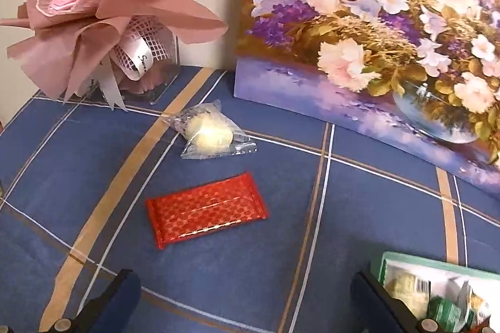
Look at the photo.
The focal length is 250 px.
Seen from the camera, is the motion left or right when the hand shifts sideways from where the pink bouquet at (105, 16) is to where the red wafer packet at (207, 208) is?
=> right
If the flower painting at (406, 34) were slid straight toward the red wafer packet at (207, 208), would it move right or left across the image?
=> left
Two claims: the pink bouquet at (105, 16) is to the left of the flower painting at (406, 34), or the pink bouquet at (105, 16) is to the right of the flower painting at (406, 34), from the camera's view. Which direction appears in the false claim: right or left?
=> right
